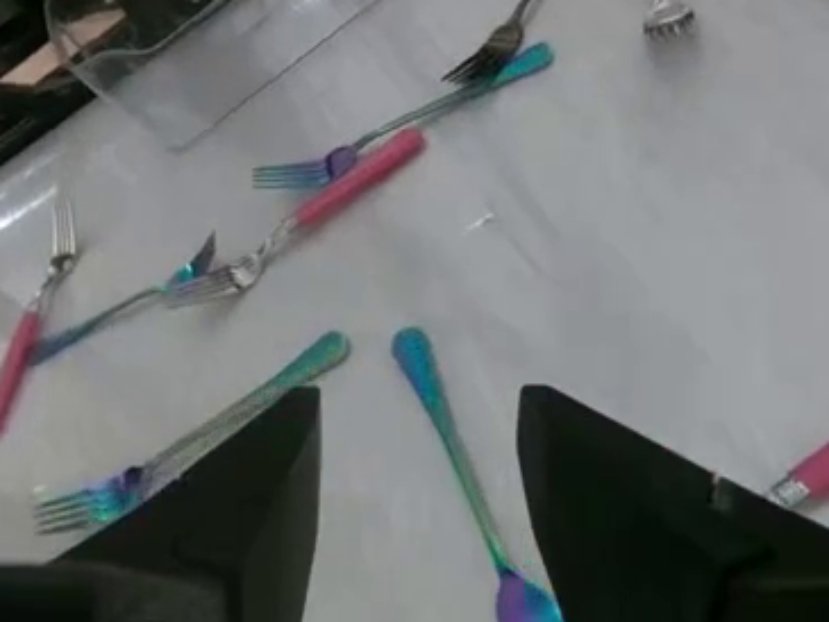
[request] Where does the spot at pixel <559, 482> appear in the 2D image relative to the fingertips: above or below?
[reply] In the 2D image, the spot at pixel <559, 482> is below the fingertips.
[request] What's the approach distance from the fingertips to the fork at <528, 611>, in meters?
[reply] About 0.130 m.
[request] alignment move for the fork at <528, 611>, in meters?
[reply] I'd say 0.061 m to the right and 0.166 m down.
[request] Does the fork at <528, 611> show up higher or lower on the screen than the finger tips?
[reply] The fork at <528, 611> is lower in the image.
